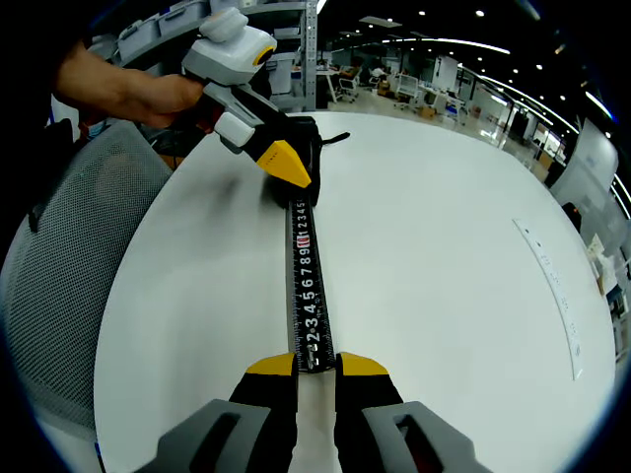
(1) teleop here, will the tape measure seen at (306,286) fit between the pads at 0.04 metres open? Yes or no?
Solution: Yes
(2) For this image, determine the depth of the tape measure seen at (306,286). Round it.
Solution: 14 centimetres
